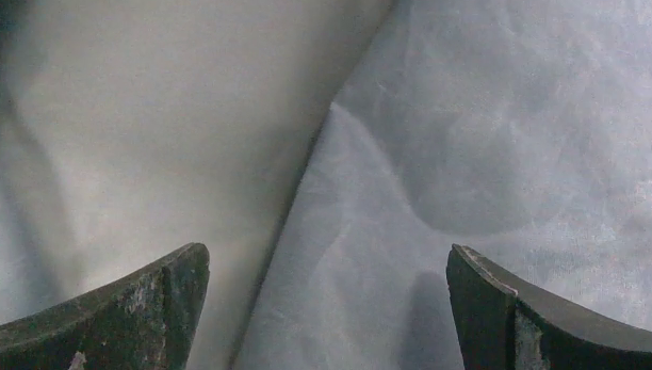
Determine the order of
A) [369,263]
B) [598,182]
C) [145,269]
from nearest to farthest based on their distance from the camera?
[145,269] < [369,263] < [598,182]

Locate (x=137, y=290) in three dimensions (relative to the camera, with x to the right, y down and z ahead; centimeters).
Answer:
(-4.4, 2.5, 10.9)

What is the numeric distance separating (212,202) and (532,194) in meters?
0.120

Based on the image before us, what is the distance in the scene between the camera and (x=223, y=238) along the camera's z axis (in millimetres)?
180

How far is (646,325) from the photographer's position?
0.165 meters

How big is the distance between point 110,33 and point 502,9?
0.141 metres

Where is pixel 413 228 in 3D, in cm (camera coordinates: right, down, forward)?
(3.0, 1.5, 15.7)

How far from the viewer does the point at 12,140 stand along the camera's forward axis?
14.8 centimetres

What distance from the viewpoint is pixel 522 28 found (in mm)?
168

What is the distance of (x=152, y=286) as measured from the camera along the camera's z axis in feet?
0.385

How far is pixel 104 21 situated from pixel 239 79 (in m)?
0.050

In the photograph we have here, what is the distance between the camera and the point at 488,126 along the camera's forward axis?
166mm

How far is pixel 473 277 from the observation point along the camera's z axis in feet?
0.385

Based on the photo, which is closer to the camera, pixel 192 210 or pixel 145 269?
pixel 145 269

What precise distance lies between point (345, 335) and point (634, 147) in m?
0.134

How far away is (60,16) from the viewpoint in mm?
160

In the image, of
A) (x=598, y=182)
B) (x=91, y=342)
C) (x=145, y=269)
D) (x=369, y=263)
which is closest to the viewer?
(x=91, y=342)

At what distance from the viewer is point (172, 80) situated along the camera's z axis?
17.4 centimetres

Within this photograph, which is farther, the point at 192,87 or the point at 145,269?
the point at 192,87

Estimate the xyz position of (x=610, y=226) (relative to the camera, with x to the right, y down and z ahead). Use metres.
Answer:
(0.109, 0.016, 0.171)

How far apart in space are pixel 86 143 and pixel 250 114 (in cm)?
6.0

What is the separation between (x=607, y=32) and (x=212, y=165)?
0.159 m

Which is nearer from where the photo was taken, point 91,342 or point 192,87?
point 91,342
